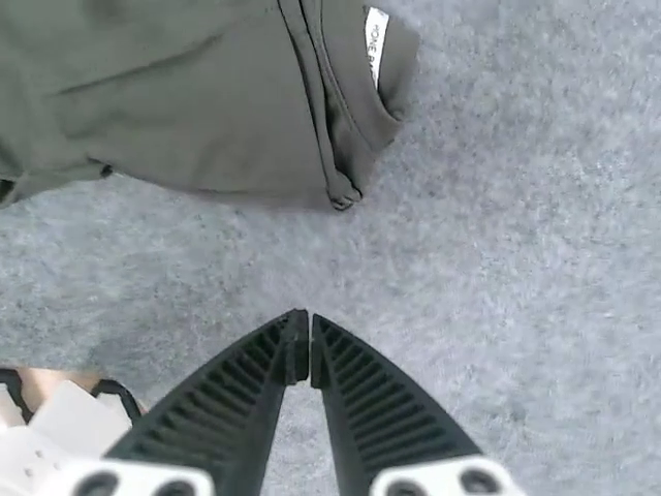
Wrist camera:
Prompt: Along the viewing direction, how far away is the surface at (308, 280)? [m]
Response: Roughly 0.270 metres from the viewpoint.

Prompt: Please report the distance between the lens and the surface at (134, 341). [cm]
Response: The depth is 25.4 centimetres.

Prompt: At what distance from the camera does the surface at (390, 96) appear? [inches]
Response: Somewhere near 10.1 inches.

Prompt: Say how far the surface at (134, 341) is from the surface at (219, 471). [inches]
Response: Just about 7.8 inches.

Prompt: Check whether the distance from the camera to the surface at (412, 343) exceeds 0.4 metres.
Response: No

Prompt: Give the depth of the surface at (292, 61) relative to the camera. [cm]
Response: 24.0 centimetres from the camera.

